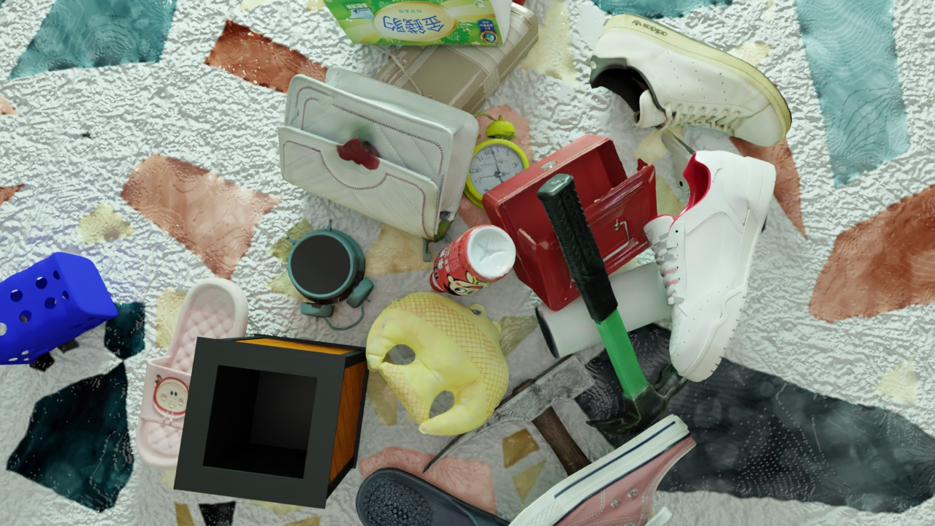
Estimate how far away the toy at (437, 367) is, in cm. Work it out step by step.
Opposite edges: (367, 363), (508, 363)
Real size across the view ≈ 15.6 cm
Apparent size = 508 − 367 = 141 px
Focal length ≈ 670 px
Depth = focal length × real size ÷ apparent size = 670 × 15.6 ÷ 141 = 74.1 cm
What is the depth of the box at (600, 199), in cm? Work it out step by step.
Opposite edges: (513, 267), (655, 182)
Real size across the view ≈ 18.2 cm
Apparent size = √((655 − 513)² + (267 − 182)²) = 165 px
Depth = focal length × real size ÷ apparent size = 670 × 18.2 ÷ 165 = 73.9 cm
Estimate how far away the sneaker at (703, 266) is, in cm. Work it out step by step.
Opposite edges: (737, 154), (679, 375)
Real size across the view ≈ 23.4 cm
Apparent size = √((737 − 679)² + (375 − 154)²) = 228 px
Depth = focal length × real size ÷ apparent size = 670 × 23.4 ÷ 228 = 68.8 cm
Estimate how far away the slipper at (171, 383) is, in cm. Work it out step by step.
Opposite edges: (232, 281), (140, 457)
Real size across the view ≈ 22.4 cm
Apparent size = √((232 − 140)² + (457 − 281)²) = 199 px
Depth = focal length × real size ÷ apparent size = 670 × 22.4 ÷ 199 = 75.4 cm
